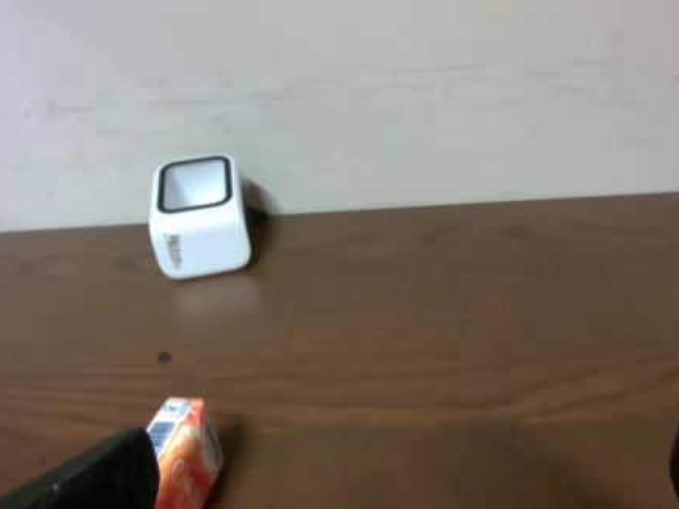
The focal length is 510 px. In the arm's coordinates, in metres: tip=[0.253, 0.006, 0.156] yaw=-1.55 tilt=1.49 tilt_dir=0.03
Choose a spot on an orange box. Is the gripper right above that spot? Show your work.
Orange box: pixel (181, 431)
Where the gripper would land: below the picture
Error right in the picture ≈ -0.124 m
Error up in the picture ≈ 0.120 m
Picture right, in the arm's axes = (cos(yaw), sin(yaw)) = (cos(-1.55), sin(-1.55)) = (0.021, -1.000)
Picture up, in the arm's axes = (-sin(yaw), cos(yaw)) = (1.000, 0.021)
Move = error right × picture right + error up × picture up = -0.124 × (0.021, -1.000) + 0.120 × (1.000, 0.021) = (0.117, 0.127) m
New position = tip + move = (0.253, 0.006) + (0.117, 0.127) = (0.370, 0.133) m
Length of the move = √(0.117² + 0.127²) = 0.173 m
Lined up (within 0.02 m)? 0.173 ≥ 0.02, so no
